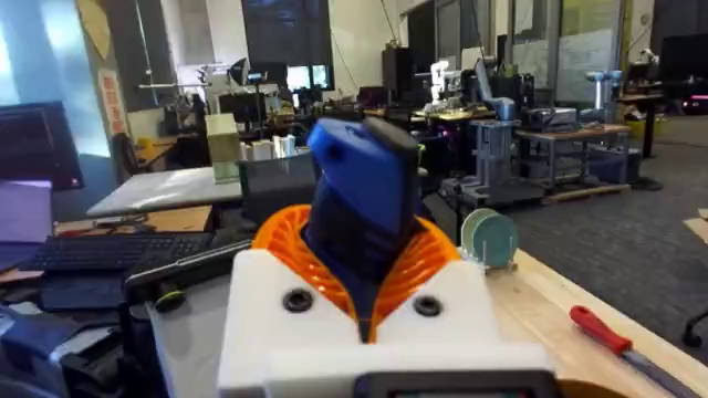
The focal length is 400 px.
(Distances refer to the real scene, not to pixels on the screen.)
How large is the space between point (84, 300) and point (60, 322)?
1.813ft

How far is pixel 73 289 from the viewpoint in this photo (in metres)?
0.928

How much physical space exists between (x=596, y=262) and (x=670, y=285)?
0.465 metres

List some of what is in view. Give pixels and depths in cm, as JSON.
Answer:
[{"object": "blue screwdriver", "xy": [360, 189], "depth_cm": 15.9}]

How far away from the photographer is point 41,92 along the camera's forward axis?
2625 mm

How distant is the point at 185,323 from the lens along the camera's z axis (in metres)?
0.296

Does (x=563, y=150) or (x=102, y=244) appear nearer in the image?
(x=102, y=244)

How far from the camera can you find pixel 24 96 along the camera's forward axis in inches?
102.24

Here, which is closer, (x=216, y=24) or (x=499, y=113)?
(x=499, y=113)

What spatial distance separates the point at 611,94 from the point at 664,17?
1.264 meters

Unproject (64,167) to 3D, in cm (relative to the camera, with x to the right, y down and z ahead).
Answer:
(-118.5, -10.4, 162.6)

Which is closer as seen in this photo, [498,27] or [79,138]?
[79,138]

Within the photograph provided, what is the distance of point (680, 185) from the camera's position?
4692 mm

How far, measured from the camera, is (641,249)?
10.343ft

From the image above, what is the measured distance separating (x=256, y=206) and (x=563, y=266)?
91.67 inches

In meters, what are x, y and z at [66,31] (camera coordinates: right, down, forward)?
(-1.898, -1.054, 2.623)

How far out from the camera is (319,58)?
6.021 meters

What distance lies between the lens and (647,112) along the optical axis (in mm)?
5334
